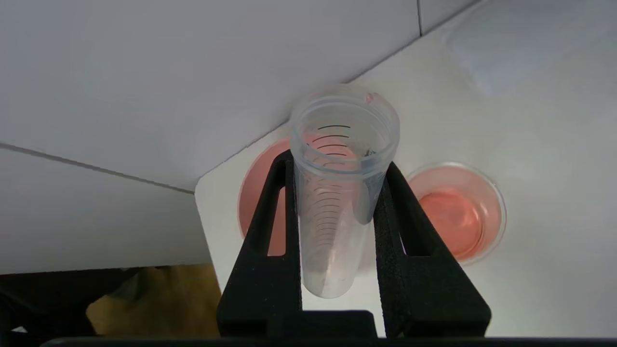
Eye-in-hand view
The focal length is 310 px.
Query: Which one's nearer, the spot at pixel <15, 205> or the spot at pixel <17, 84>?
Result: the spot at pixel <17, 84>
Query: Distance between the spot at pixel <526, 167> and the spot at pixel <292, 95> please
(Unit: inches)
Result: 10.6 inches
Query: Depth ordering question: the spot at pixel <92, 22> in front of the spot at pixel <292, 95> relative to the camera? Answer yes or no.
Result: yes
